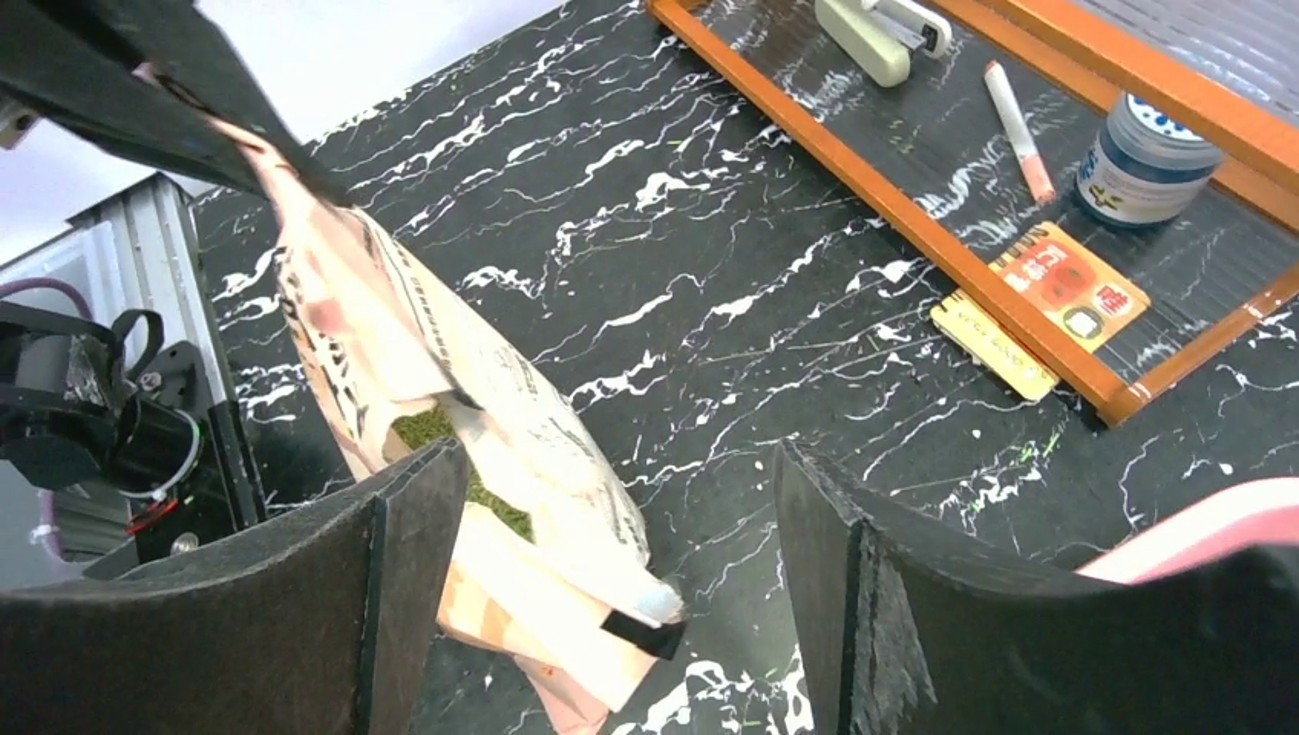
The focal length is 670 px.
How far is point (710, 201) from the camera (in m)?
0.50
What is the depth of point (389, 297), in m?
0.20
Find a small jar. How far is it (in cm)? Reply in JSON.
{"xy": [1148, 167], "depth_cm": 36.9}
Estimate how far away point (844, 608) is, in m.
0.10
